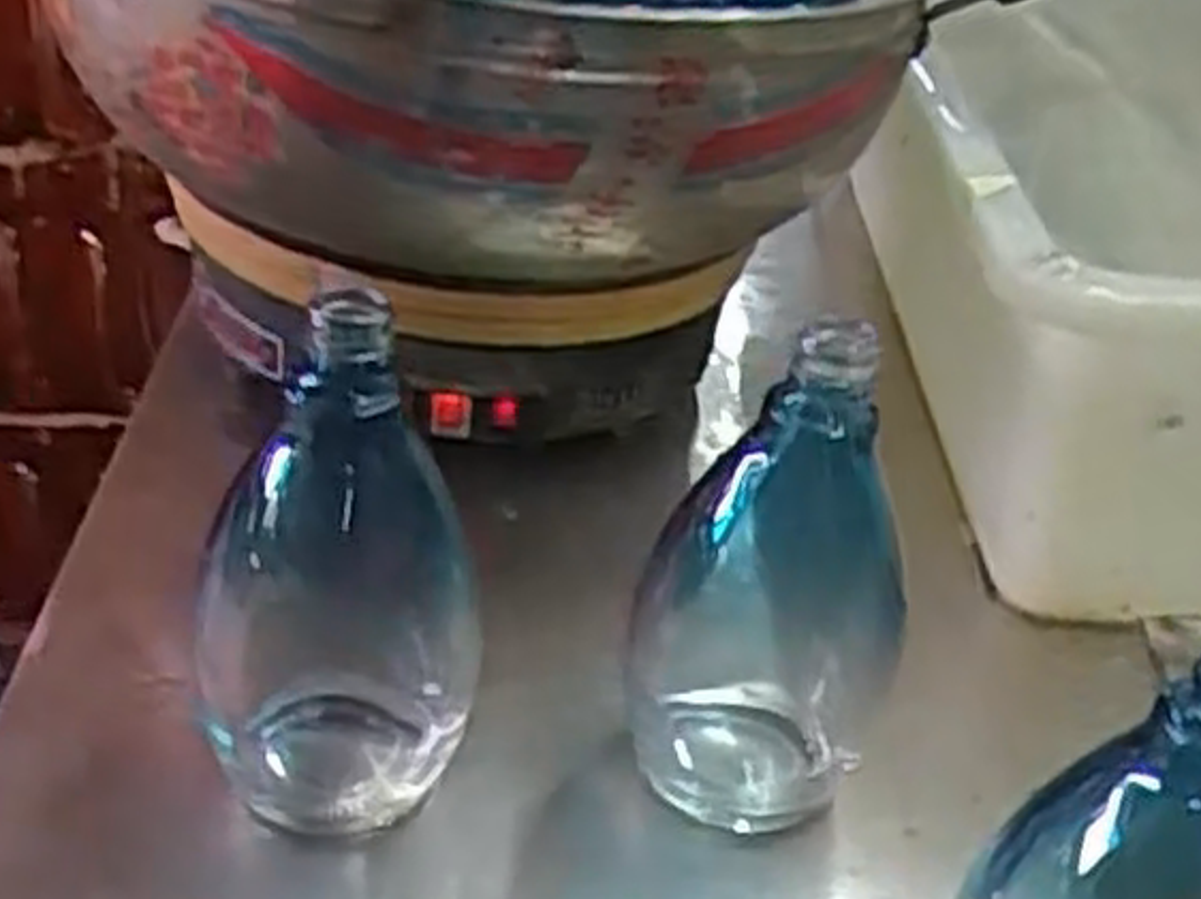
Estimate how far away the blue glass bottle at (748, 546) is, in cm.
42.2
